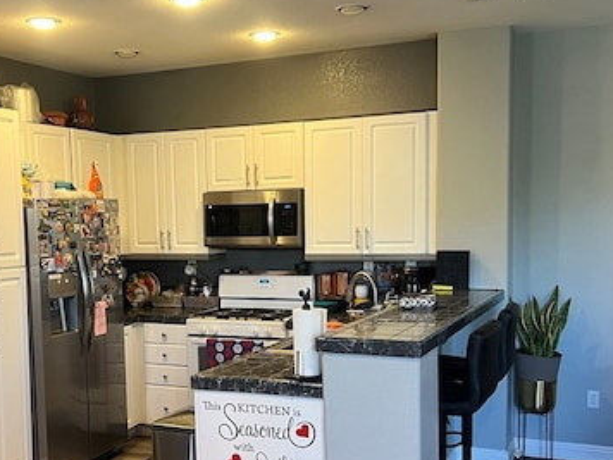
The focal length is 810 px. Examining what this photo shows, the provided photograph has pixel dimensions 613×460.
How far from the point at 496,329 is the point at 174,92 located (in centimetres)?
317

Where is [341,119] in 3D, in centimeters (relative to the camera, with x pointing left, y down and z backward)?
(-21, -70, -528)

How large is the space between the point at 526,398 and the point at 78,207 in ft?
9.46

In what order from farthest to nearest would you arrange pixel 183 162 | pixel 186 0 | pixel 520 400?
1. pixel 183 162
2. pixel 520 400
3. pixel 186 0

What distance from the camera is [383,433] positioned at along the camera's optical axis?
3034mm

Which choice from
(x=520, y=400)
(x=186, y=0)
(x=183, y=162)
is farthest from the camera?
(x=183, y=162)

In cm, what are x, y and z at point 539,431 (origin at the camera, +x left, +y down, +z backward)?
(-147, 128, -525)

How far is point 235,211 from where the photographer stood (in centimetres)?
555

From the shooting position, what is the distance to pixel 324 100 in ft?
18.1

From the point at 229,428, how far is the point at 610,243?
2.88 metres

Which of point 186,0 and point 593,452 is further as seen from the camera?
point 593,452

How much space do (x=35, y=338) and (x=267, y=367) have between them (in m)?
1.67

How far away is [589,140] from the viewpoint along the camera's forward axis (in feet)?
16.8

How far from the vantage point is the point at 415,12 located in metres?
4.47

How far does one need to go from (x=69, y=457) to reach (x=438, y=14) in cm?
326

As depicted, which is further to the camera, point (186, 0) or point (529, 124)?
point (529, 124)

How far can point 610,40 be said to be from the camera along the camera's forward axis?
5052 millimetres

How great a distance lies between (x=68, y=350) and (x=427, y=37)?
289cm

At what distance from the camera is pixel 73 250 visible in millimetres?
4704

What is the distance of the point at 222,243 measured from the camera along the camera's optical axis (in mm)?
5604

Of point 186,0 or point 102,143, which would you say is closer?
point 186,0

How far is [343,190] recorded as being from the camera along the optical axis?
527 centimetres

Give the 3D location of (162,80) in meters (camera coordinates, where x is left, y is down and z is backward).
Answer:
(1.05, -1.09, -5.90)
